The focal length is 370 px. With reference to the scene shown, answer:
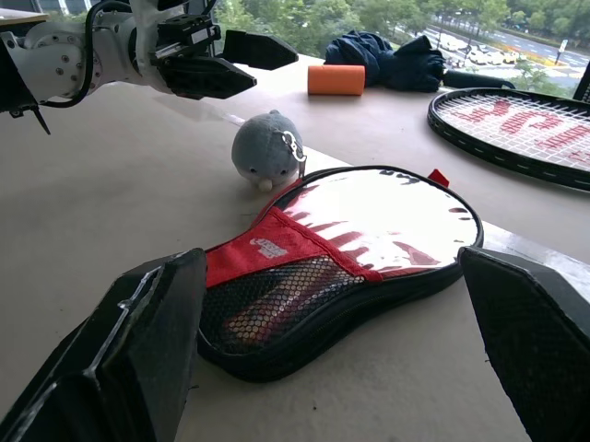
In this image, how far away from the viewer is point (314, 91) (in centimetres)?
60.5

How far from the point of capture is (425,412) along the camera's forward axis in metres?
0.19

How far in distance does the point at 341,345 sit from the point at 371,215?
4.92 inches

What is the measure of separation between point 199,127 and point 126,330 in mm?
485

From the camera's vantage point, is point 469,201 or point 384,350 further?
point 469,201

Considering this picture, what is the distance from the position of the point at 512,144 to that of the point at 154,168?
0.42 m

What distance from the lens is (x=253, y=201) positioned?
352mm

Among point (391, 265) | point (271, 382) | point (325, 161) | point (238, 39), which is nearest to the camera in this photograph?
point (271, 382)

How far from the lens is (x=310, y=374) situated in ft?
0.68

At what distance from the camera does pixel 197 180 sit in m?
0.39

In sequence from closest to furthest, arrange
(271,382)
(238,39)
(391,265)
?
1. (271,382)
2. (391,265)
3. (238,39)

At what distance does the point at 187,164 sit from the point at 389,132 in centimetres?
25.9

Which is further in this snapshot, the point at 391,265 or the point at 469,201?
the point at 469,201

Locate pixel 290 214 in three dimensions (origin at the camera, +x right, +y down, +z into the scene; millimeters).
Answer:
(0, -6, 310)

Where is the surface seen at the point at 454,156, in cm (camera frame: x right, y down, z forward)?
(18.9, -7.5, 41.6)

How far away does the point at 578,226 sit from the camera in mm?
303

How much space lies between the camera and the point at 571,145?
407mm

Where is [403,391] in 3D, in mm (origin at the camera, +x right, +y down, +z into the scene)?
(61, 93, 197)

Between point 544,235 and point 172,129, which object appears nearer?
point 544,235

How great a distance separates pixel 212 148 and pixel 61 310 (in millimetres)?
261

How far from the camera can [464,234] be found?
0.29 metres

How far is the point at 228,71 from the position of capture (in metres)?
0.26

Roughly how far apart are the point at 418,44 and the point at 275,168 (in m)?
0.43
